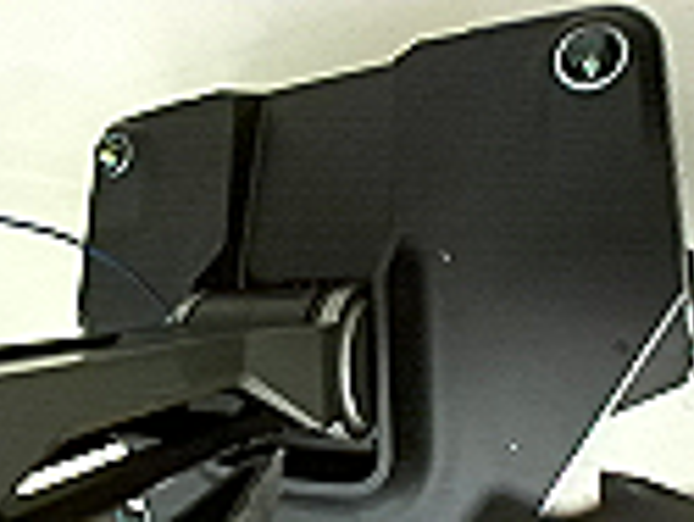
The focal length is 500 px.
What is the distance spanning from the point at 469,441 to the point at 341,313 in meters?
0.147

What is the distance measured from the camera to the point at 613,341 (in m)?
0.376

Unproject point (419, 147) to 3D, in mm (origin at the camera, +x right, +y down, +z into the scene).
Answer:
(66, -103, 453)

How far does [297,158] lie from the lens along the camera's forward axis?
571mm

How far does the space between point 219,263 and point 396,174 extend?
8.59 inches

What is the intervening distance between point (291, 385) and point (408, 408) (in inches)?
4.80

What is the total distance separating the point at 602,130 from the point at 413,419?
0.280 m

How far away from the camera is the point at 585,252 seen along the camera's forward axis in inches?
15.49

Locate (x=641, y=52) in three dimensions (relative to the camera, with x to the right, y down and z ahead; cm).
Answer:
(23.2, -16.5, 39.0)

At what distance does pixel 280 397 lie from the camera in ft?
1.096

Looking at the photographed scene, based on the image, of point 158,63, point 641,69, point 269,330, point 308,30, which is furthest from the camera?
point 158,63

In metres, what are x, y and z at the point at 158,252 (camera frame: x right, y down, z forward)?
(-0.218, -0.010, 0.587)

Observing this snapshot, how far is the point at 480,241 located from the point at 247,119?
0.318 metres

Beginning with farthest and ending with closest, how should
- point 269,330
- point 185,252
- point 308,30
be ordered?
point 308,30 > point 185,252 > point 269,330

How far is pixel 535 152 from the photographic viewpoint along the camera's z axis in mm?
415

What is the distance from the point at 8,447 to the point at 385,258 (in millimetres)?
289

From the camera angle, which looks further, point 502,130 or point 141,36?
point 141,36

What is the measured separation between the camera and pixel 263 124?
59.9 cm

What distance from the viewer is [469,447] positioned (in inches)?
15.71

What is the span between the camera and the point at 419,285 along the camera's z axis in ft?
1.423

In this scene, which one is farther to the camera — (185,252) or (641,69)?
(185,252)

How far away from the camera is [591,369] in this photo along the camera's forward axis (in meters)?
0.378

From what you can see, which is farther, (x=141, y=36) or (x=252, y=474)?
(x=141, y=36)
